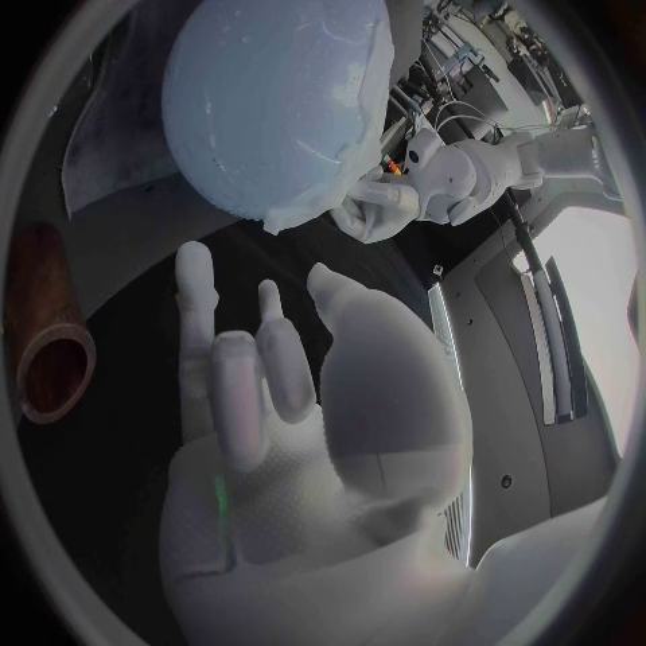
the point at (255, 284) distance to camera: 666 mm.
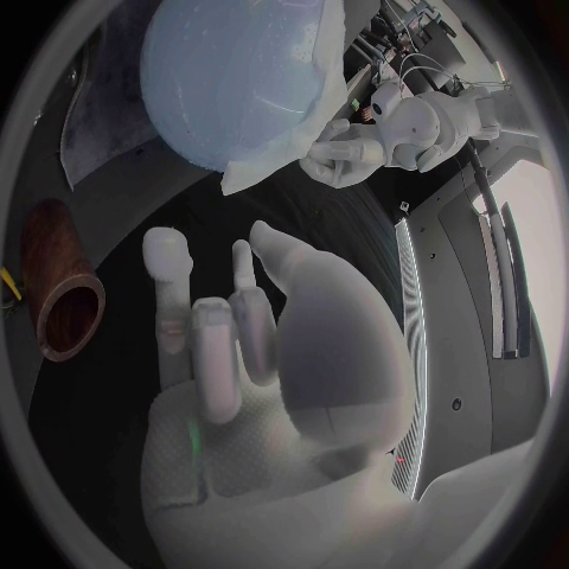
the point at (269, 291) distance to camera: 652 mm.
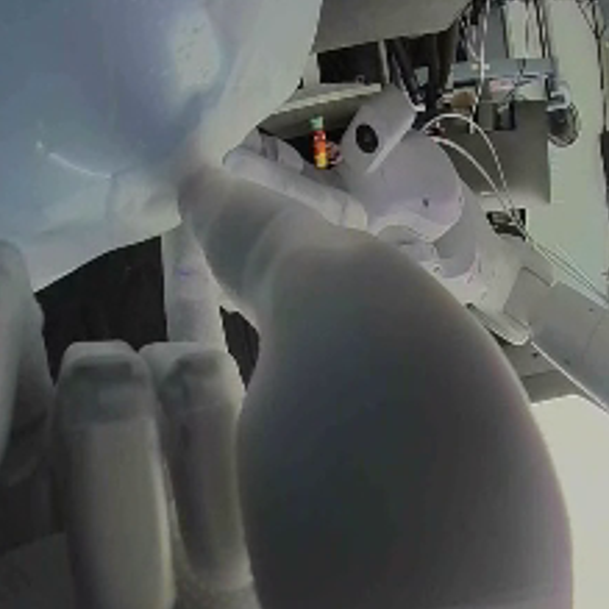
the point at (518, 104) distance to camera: 1229 mm.
